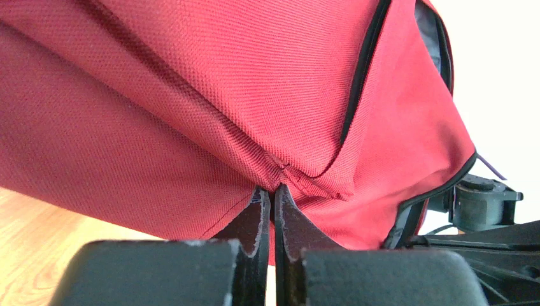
<question>How far is pixel <232, 143> from where the picture was taken? Reply in plain English.</question>
<answer>Pixel <232, 143> appears at a camera distance of 4.6 inches.</answer>
<question>From where the camera sits, does pixel <102, 48> lie nearer than pixel <131, 144>? Write 1 for yes and 0 for no.</question>
<answer>1</answer>
<question>What's the depth of pixel <307, 65> in this frame? Reply in plain English.</question>
<answer>In this image, the depth of pixel <307, 65> is roughly 5.6 inches.</answer>
<question>Guess how far pixel <504, 40> is from the lens. Reply in plain English.</question>
<answer>Along the camera's viewing axis, pixel <504, 40> is 21.9 inches out.</answer>
<question>Is pixel <252, 146> less than 6 inches out from the lens? Write 1 for yes and 0 for no.</question>
<answer>1</answer>
<question>Is distance camera to pixel <295, 183> smaller than 2.5 inches? Write 1 for yes and 0 for no.</question>
<answer>0</answer>
